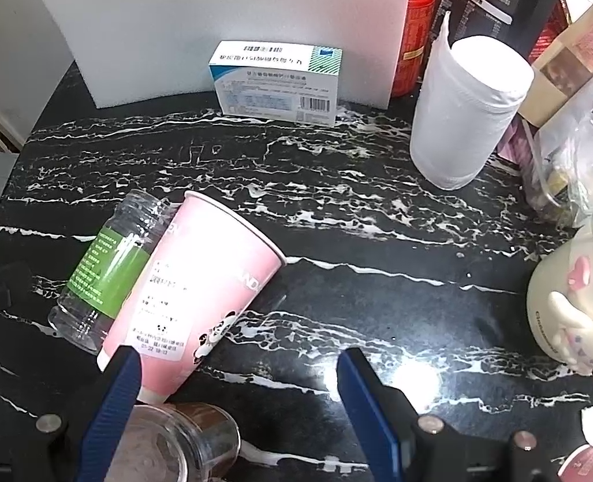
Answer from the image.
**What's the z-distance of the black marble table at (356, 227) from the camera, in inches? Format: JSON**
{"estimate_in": 12.3}

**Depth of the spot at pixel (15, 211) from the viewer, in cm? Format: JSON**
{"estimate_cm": 33.1}

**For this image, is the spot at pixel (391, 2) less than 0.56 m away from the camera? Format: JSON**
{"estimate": true}

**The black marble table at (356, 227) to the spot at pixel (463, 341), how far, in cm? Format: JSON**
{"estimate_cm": 13.6}

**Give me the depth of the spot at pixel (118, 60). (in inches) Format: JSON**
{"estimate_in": 13.0}

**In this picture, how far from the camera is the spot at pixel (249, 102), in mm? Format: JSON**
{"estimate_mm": 345}

